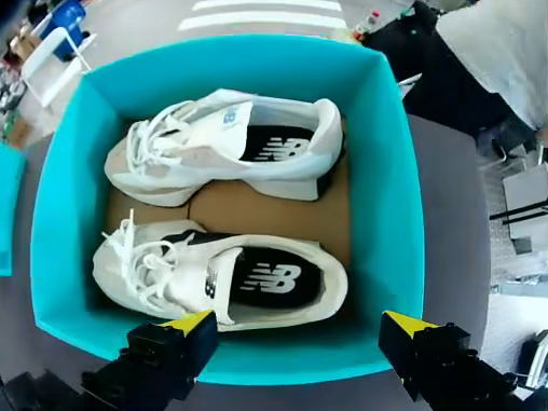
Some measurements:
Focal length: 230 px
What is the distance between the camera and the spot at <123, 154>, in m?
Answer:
0.218 meters.
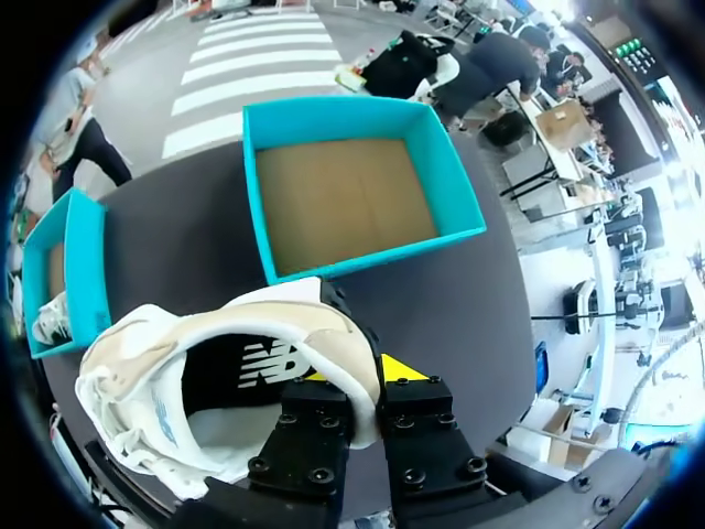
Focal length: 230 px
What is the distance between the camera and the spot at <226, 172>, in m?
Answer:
0.371 meters.
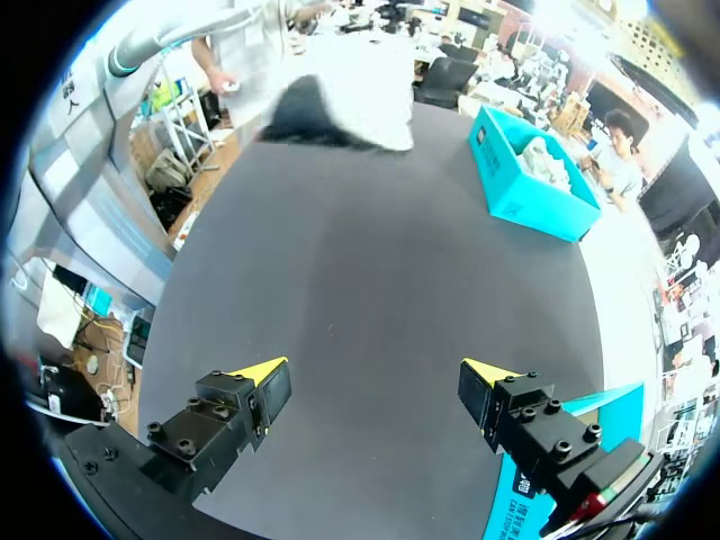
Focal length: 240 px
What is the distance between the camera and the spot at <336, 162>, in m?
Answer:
0.503 meters.
